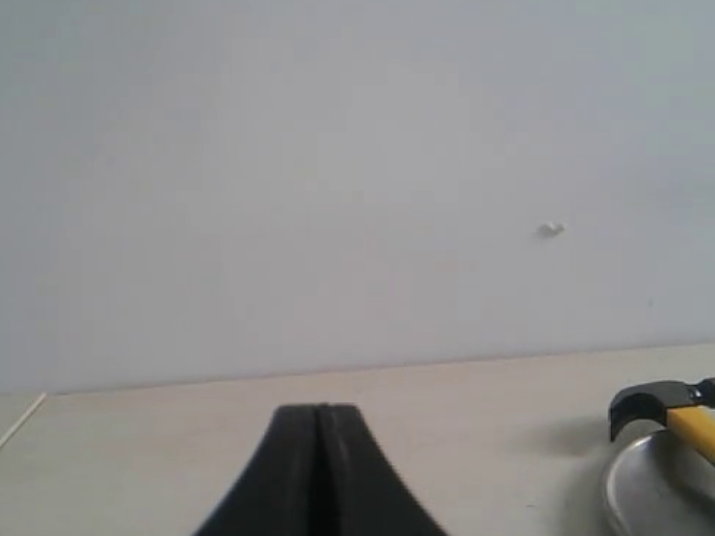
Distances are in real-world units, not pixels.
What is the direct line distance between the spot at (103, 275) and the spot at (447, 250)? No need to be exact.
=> Approximately 331 millimetres.
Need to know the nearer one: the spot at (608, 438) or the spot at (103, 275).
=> The nearer one is the spot at (608, 438).
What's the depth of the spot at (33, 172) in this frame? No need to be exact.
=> It's 650 millimetres away.
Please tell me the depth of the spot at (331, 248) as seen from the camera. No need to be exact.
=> The depth is 684 millimetres.
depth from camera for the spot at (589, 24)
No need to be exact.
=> Around 622 millimetres.
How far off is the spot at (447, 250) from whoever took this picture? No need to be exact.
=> The camera is 689 millimetres from the spot at (447, 250).
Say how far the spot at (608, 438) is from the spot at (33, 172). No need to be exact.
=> Roughly 541 millimetres.
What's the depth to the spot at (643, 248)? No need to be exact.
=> Close to 695 millimetres.
